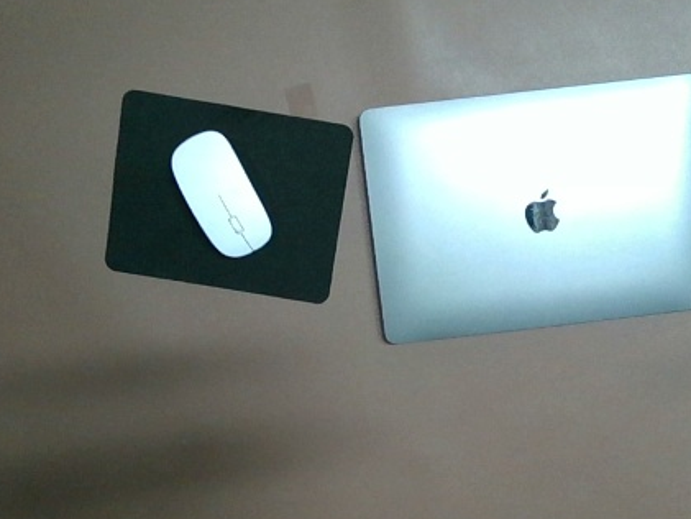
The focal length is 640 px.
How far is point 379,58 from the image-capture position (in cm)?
57.4

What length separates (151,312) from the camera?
601mm

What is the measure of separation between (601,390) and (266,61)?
0.43 m

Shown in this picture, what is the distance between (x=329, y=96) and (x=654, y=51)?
0.29 meters

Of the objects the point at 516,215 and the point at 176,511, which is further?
the point at 176,511

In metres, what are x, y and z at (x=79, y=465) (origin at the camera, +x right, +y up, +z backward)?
(-0.256, -0.200, -0.616)

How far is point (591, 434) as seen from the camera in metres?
0.58

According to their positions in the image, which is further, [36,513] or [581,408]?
[36,513]

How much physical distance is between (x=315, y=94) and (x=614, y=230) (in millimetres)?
296

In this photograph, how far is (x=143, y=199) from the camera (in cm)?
59.3

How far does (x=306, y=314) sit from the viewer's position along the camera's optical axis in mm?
593

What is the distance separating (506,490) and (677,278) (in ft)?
0.84

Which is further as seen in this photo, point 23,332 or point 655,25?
point 23,332

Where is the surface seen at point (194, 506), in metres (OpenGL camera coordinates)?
(-0.147, -0.241, -0.612)

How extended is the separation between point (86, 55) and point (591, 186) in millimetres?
464

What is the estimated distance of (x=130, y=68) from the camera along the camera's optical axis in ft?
1.93

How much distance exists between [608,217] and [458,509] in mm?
311

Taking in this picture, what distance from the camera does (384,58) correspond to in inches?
22.58

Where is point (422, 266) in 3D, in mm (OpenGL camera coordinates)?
(71, -7, -578)

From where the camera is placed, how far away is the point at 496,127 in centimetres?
56.6

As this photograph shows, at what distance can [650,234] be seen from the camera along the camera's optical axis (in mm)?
565
